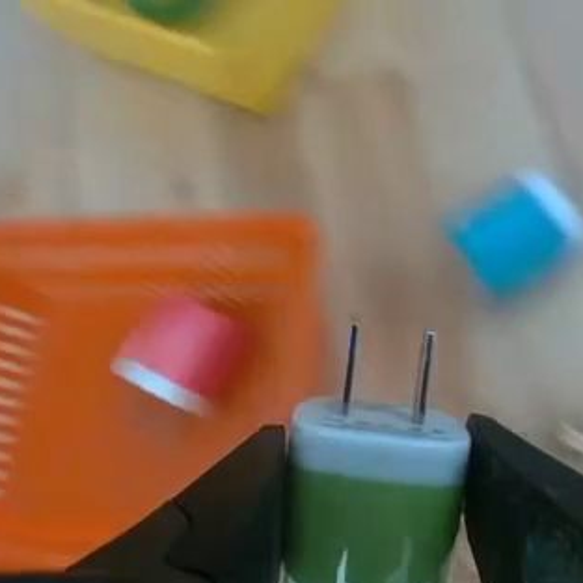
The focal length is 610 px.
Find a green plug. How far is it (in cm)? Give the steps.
Location: (373, 531)
Endpoints: (290, 478), (462, 500)
Apparent size = √((462 - 290)² + (500 - 478)²) = 173 px
Actual size ≈ 2.6 cm
Distance = focal length · actual size / apparent size = 610 · 2.6 / 173 = 9.2 cm
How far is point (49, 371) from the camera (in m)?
0.25
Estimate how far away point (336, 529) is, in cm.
9.0
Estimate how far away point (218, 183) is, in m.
0.25
